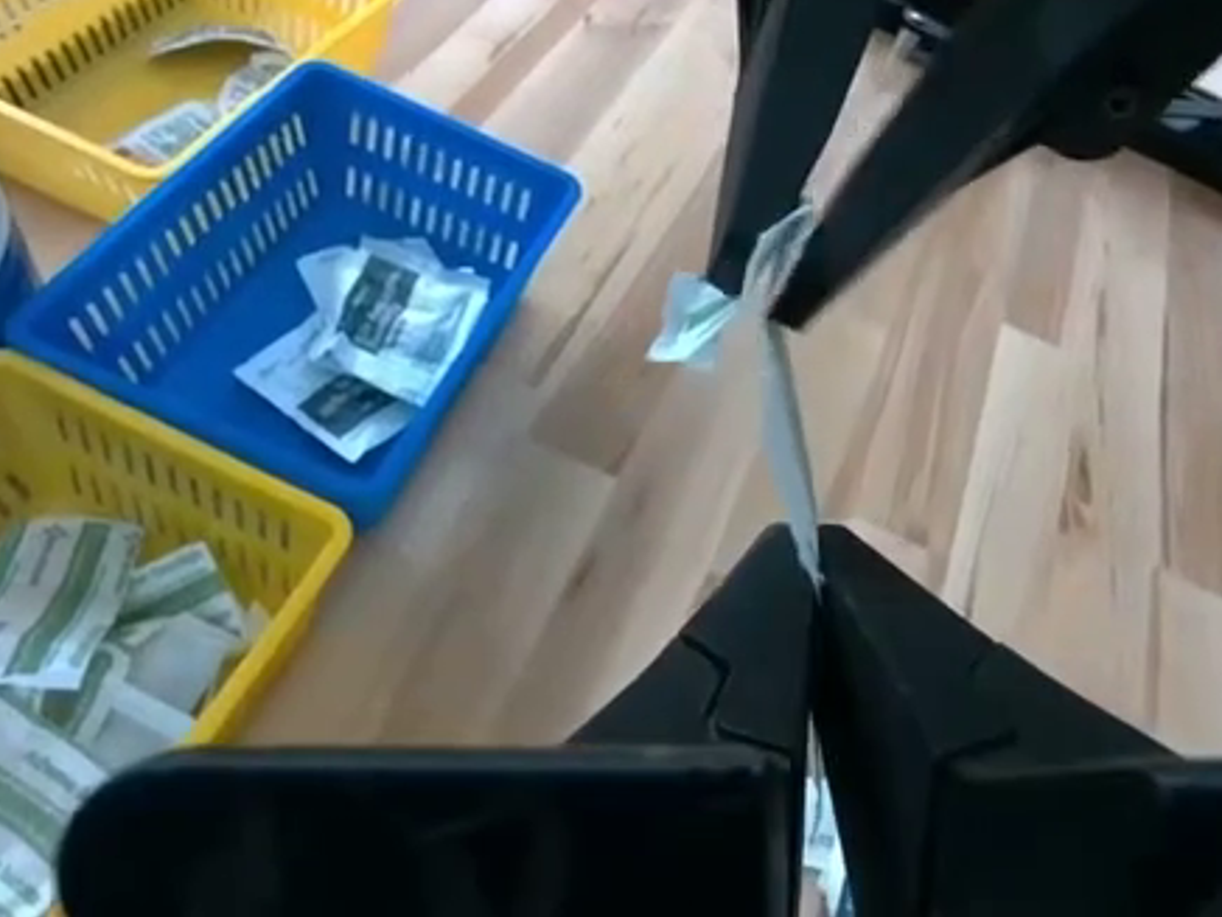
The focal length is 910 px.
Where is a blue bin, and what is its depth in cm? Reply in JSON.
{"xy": [340, 166], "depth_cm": 35.8}
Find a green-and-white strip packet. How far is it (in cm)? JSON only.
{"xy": [15, 637], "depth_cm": 21.1}
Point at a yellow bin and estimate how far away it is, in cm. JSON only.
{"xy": [46, 15], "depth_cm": 34.2}
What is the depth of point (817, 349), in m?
0.403
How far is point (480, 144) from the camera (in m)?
0.338
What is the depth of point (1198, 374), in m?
0.467
